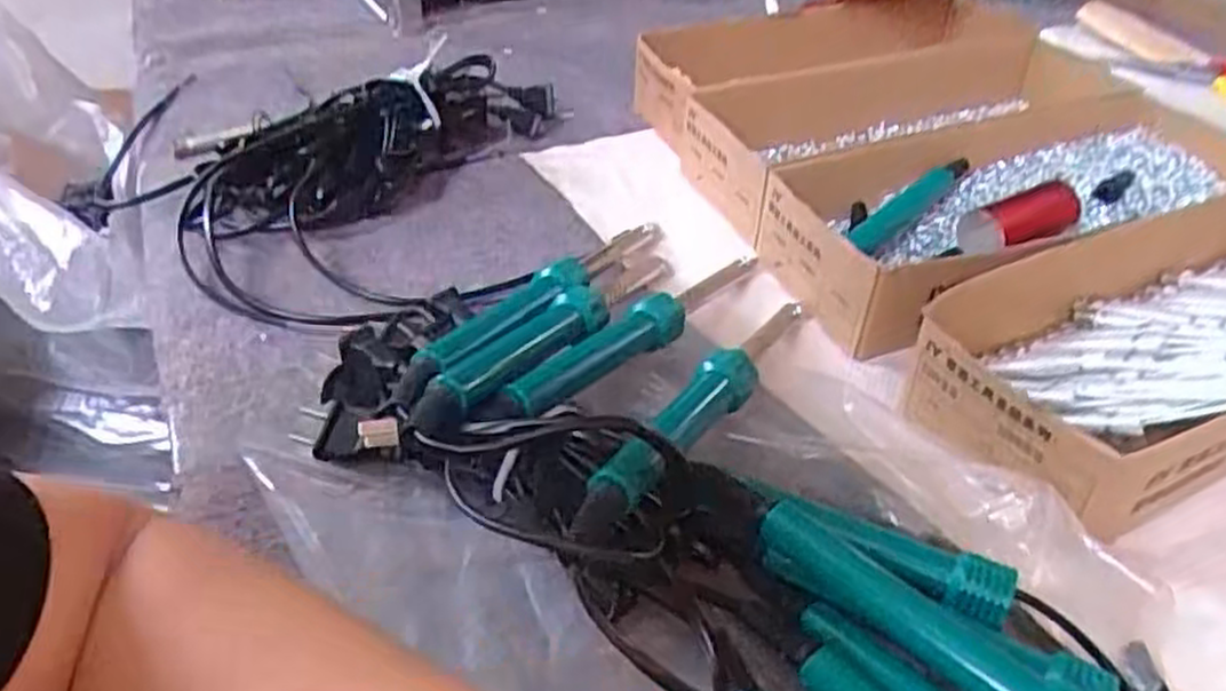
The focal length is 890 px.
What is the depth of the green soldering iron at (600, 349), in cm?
41.0
